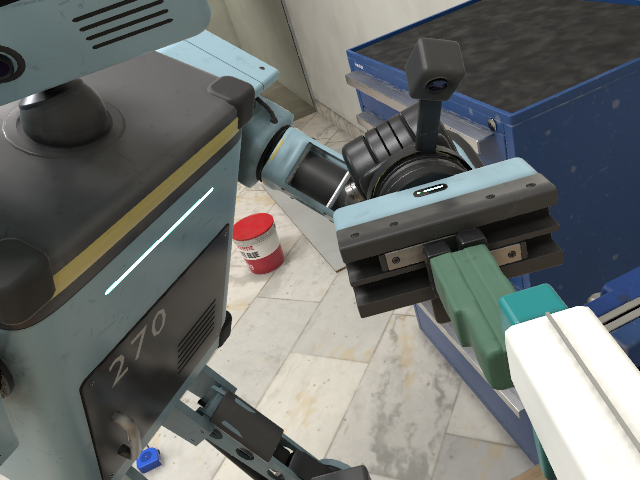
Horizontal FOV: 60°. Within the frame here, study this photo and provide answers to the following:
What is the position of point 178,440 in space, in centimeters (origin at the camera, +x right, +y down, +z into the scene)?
(-45.9, 65.1, 180.8)

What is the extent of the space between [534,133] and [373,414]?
1075 mm

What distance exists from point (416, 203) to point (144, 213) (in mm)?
277

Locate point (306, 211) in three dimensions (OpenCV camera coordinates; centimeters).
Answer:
(-6.8, -14.3, 279.3)

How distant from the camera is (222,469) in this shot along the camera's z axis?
5.455 feet

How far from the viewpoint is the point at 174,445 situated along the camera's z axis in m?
1.795

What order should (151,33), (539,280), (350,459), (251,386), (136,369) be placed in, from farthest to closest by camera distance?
1. (251,386)
2. (350,459)
3. (539,280)
4. (136,369)
5. (151,33)

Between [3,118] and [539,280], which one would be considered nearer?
[3,118]

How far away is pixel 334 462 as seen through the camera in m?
1.000

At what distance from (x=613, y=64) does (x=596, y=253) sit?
33.4 cm

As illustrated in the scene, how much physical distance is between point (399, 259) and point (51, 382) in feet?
1.129

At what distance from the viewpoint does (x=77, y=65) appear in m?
0.419

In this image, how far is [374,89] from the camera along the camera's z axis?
1.228 meters

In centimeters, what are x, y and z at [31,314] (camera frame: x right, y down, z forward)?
(-20.4, 5.3, 39.3)

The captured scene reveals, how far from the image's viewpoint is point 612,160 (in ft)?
3.069

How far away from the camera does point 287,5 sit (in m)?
3.570

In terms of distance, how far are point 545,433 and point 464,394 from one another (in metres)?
1.591

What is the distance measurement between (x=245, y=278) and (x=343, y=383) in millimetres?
840

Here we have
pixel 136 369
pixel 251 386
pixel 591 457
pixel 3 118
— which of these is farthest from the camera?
pixel 251 386

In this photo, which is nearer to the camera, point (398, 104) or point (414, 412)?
point (398, 104)

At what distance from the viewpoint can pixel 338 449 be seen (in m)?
1.602

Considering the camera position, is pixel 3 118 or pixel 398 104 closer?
pixel 3 118

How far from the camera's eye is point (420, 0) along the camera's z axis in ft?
6.331
